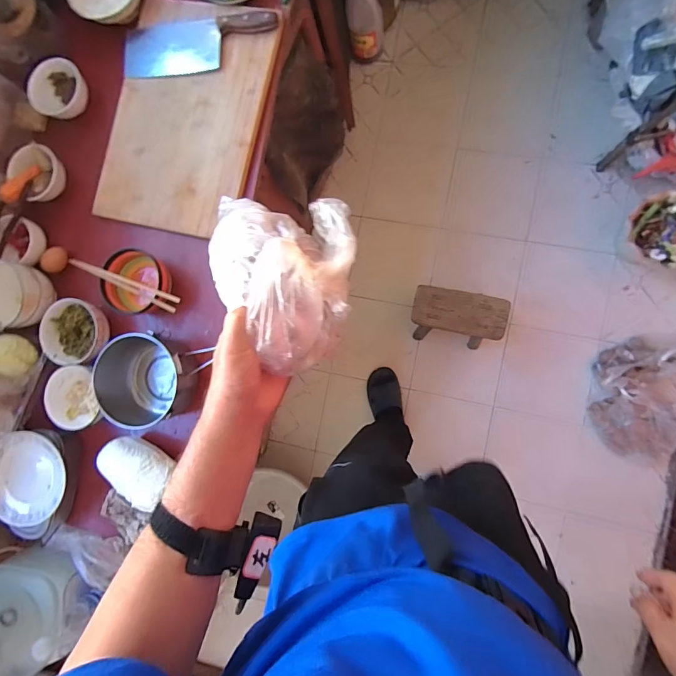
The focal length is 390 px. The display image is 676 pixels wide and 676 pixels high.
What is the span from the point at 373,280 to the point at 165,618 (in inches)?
47.80

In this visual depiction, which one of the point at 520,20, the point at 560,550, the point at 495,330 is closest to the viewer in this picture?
the point at 495,330

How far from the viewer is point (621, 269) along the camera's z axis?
4.476 feet

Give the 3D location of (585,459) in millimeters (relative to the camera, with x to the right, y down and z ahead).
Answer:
(850, 416, 1334)

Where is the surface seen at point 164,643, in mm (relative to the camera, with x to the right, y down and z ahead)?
(-139, 245, 316)

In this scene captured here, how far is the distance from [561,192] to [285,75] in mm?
1119

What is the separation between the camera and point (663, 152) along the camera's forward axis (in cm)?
120.4

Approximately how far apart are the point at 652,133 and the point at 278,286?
140.0 centimetres

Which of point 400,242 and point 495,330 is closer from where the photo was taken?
point 495,330

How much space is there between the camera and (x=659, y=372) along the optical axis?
4.187ft

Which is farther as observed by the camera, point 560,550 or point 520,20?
point 520,20

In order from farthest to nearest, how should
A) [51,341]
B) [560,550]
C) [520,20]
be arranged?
[520,20]
[560,550]
[51,341]

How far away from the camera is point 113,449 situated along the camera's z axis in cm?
72.9

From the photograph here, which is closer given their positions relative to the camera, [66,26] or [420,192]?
[66,26]

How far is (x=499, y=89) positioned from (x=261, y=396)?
1632 millimetres

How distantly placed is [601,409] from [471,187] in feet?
2.910

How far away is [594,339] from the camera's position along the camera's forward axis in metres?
1.335

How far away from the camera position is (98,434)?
2.729 feet

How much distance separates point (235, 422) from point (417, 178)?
1356mm

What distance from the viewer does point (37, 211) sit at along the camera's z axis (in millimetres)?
790

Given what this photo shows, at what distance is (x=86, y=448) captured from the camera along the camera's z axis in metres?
0.815

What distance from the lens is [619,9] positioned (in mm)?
1150

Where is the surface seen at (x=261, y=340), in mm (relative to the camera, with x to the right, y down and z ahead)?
(-70, 2, 357)
